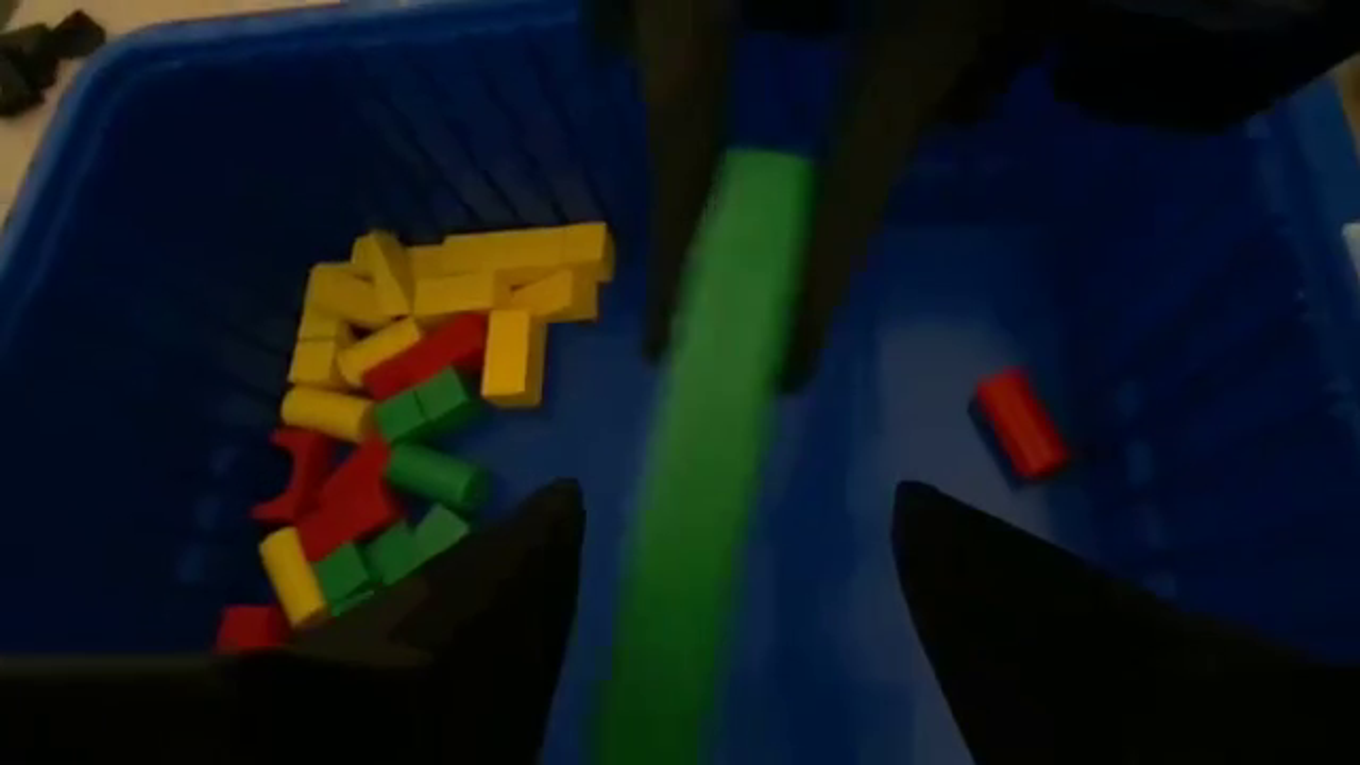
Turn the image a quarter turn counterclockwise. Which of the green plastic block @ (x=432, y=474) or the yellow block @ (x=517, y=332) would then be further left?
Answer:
The yellow block
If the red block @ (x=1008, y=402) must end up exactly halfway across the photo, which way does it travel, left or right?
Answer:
Left
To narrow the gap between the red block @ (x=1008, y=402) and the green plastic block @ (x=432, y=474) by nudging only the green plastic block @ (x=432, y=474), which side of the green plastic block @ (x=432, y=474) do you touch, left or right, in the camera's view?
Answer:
Left
